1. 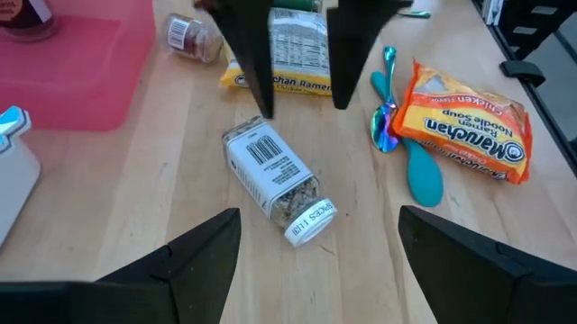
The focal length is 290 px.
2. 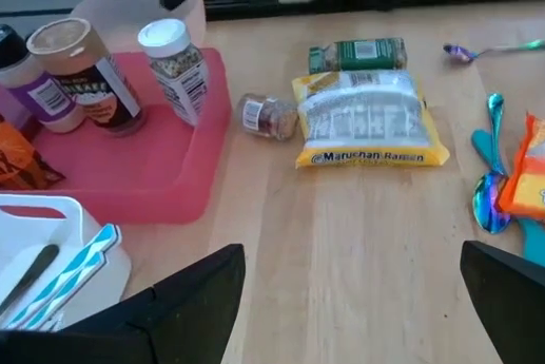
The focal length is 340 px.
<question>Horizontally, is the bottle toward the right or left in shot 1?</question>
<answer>Left</answer>
